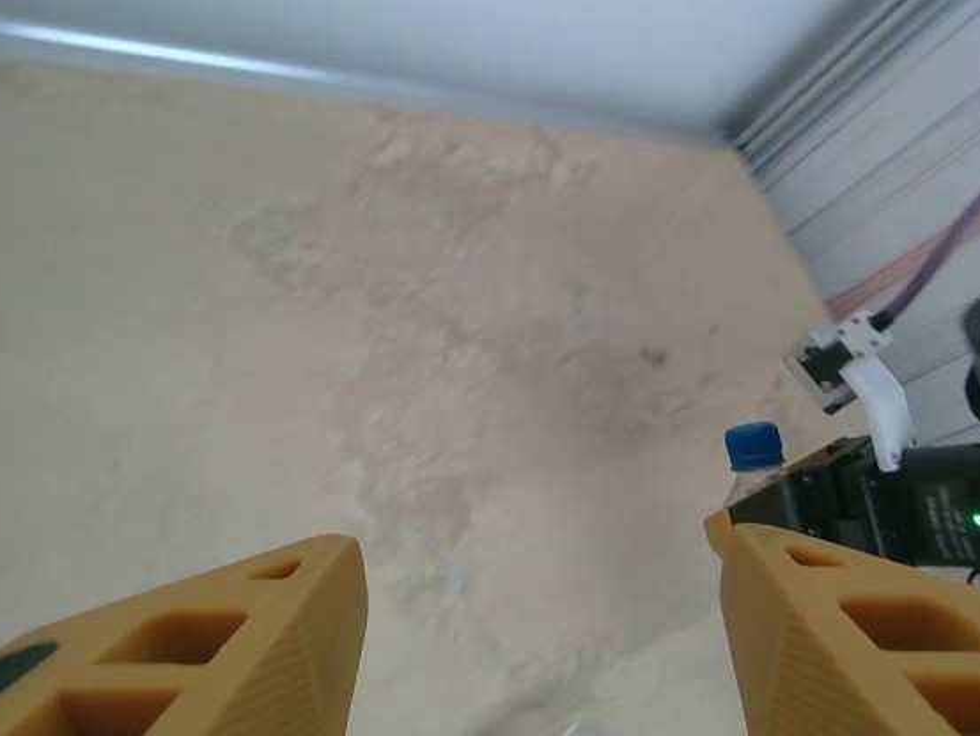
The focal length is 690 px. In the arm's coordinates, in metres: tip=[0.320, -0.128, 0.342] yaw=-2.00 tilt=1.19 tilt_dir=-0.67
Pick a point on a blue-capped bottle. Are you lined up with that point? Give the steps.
Blue-capped bottle: at (754, 444)
Where the gripper would land, going straight down: below the image
Gap right in the image ≈ 0.232 m
Gap up in the image ≈ 0.146 m
Image right, in the arm's axes = (cos(yaw), sin(yaw)) = (cos(-2.00), sin(-2.00)) = (-0.416, -0.909)
Image up, in the arm's axes = (-sin(yaw), cos(yaw)) = (0.909, -0.416)
Move = gap right × image right + gap up × image up = 0.232 × (-0.416, -0.909) + 0.146 × (0.909, -0.416) = (0.036, -0.272) m
Target = tip + move = (0.320, -0.128) + (0.036, -0.272) = (0.356, -0.400) m
Distance to move = √(0.036² + (-0.272)²) = 0.274 m
Lined up (within 0.02 m)? 0.274 ≥ 0.02, so no
